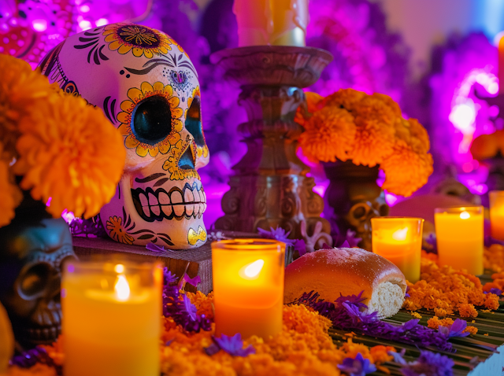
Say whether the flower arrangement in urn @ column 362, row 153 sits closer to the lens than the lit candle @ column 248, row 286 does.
No.
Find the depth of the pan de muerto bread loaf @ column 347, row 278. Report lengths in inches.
Maybe 21.6 inches.
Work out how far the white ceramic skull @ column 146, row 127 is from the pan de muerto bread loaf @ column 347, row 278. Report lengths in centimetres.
Roughly 21.2 centimetres in a straight line.
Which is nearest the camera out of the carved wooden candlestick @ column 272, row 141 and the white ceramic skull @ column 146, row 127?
The white ceramic skull sits closer.
